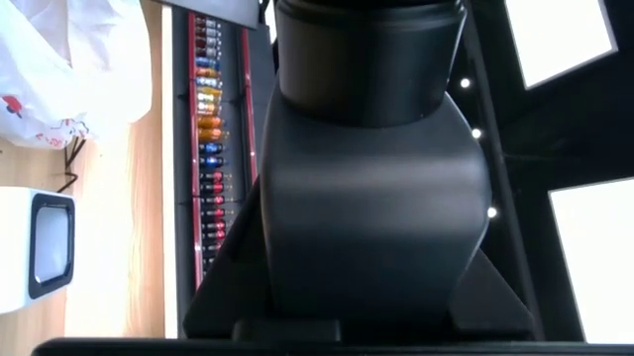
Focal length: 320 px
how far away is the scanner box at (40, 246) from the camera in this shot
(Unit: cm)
Close to 27.4 cm.
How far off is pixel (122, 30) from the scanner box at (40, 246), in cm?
Estimated: 41.4 cm.
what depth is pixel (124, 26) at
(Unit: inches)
Its depth is about 21.2 in.
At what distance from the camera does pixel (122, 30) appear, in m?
Roughly 0.538 m.
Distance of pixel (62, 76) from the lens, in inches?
Maybe 12.7 in.
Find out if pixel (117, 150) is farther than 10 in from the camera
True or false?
true
